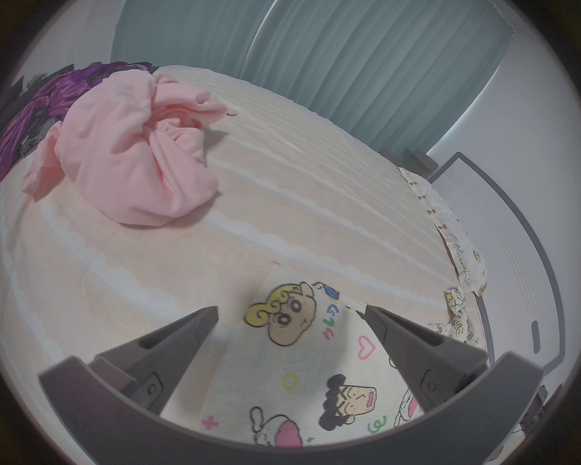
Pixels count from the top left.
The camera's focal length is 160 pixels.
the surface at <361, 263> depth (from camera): 17.4 cm
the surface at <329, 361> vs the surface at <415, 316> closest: the surface at <329, 361>
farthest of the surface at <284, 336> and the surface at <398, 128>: the surface at <398, 128>
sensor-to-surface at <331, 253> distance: 16.1 cm
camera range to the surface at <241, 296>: 10.0 cm
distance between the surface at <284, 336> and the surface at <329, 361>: 4.2 cm
